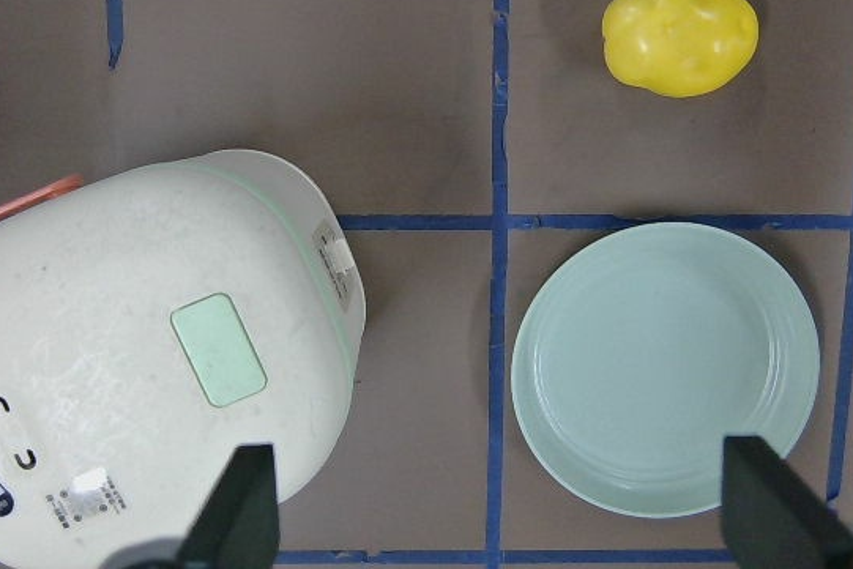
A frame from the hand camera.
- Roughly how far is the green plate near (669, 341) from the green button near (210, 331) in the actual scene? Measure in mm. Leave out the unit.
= 318
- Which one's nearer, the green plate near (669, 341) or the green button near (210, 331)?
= green button
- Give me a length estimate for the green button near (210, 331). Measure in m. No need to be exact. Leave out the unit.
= 0.04
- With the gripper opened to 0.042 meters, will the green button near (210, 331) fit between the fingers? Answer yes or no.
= Yes
